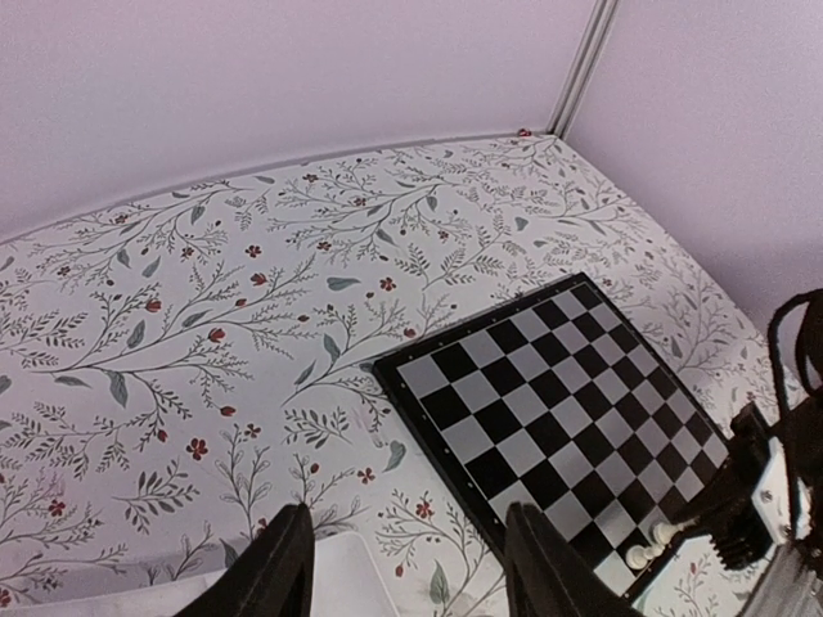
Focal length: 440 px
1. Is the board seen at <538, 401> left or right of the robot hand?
Easy: right.
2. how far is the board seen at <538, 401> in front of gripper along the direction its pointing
About 0.224 m, forward only.
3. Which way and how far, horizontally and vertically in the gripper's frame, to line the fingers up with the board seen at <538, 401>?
It's 0.109 m to the right and 0.142 m down in the gripper's frame.
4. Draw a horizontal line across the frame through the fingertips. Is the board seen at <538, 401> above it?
Yes.
